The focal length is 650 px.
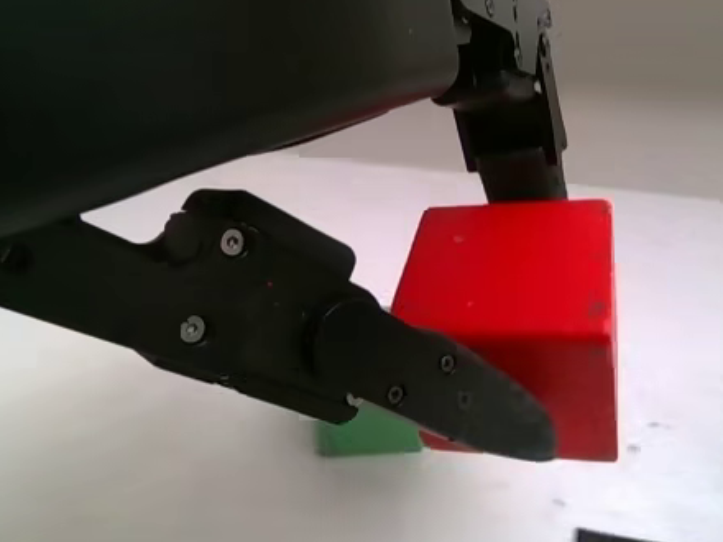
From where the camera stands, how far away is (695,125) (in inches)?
19.02

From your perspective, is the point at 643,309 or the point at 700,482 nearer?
the point at 700,482

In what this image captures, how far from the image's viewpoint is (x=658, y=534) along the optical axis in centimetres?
22.1

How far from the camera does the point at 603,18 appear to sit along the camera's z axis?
1.524ft

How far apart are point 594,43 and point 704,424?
0.317 m

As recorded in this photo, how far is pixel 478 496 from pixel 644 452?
0.073 m

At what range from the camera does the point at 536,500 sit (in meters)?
0.234

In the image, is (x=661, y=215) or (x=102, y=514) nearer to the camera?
(x=102, y=514)

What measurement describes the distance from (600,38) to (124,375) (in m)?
0.404

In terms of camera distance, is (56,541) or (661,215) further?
(661,215)

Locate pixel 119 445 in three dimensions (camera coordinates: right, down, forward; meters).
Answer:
(-0.093, 0.067, 0.259)

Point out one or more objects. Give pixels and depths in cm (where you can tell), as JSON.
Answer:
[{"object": "green block", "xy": [367, 436], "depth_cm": 25.1}, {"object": "red block", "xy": [521, 321]}]

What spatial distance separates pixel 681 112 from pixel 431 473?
0.382 meters

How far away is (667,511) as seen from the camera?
229mm

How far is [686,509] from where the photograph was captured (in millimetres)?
230

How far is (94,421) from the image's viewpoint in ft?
0.886

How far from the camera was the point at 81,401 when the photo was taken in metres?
0.280

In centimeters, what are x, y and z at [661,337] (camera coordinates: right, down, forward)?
(15.2, 3.4, 31.9)
